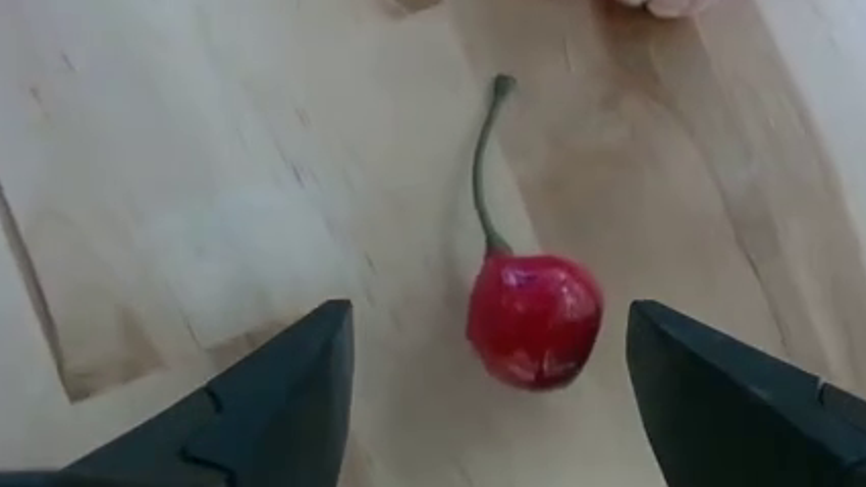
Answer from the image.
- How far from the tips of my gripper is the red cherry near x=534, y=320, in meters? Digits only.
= 0.009
